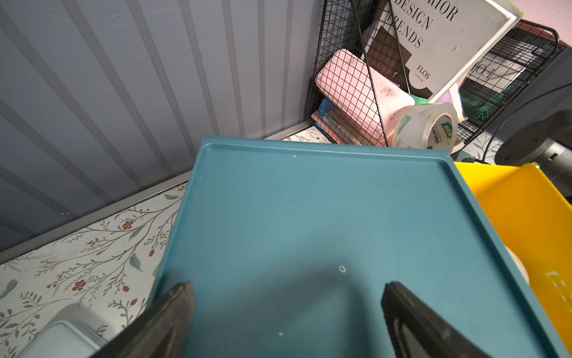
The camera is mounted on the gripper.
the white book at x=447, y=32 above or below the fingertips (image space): Above.
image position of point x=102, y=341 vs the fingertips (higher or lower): Lower.
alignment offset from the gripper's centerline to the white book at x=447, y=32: 237 mm to the right, 133 mm up.
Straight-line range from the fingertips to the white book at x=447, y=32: 395 mm.
